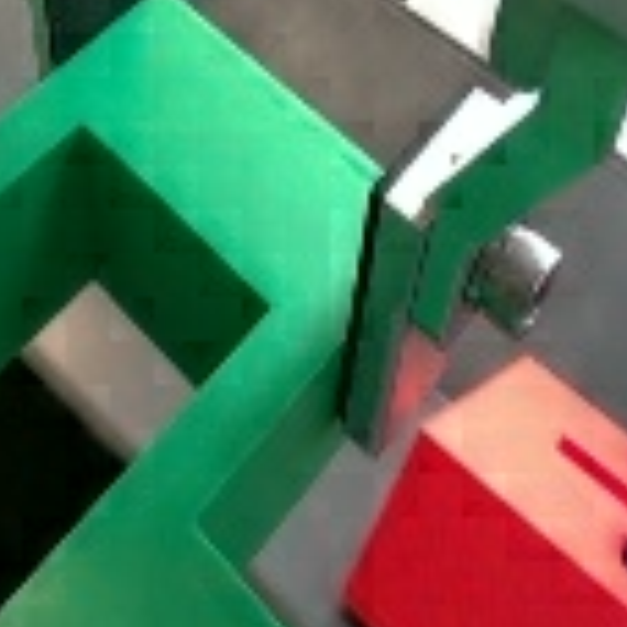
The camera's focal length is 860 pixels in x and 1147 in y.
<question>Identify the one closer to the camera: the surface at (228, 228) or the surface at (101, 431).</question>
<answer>the surface at (228, 228)</answer>
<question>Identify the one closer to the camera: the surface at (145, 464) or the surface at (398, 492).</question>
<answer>the surface at (145, 464)</answer>
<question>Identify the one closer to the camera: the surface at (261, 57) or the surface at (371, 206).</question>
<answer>the surface at (371, 206)</answer>
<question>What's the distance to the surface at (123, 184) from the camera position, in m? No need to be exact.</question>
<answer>0.14 m</answer>
